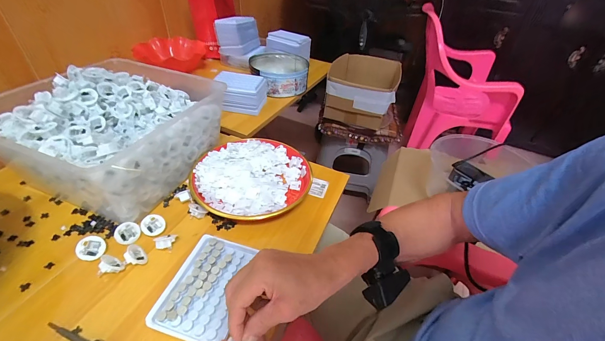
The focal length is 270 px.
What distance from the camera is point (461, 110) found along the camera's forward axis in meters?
1.150

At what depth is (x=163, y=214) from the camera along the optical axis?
445mm

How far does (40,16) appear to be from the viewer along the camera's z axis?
619 millimetres

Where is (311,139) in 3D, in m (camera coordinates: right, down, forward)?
(0.055, -0.186, 1.611)

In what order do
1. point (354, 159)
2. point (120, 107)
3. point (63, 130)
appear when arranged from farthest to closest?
point (354, 159) → point (120, 107) → point (63, 130)

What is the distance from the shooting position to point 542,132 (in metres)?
1.202

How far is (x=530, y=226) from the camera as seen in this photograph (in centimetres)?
27.3

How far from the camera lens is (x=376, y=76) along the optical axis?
94.4 centimetres

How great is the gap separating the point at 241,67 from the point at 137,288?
724mm

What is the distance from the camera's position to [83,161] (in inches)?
13.92

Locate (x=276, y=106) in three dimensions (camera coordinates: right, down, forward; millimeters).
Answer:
(-78, -194, 822)

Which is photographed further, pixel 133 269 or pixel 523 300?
pixel 133 269

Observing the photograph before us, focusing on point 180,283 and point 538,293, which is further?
point 180,283

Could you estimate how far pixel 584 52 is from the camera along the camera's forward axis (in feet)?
3.176

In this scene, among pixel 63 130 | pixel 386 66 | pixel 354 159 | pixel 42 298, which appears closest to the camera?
pixel 42 298

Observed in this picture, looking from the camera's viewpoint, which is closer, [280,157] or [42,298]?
[42,298]

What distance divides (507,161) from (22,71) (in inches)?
53.73

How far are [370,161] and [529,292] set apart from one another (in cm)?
77.8

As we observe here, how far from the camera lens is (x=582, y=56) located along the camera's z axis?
3.203 ft

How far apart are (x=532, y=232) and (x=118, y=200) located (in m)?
0.498

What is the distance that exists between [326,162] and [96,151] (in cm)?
79.8

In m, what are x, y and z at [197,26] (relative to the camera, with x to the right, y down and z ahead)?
(-0.330, -0.450, 0.851)

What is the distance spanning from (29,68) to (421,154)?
962 mm
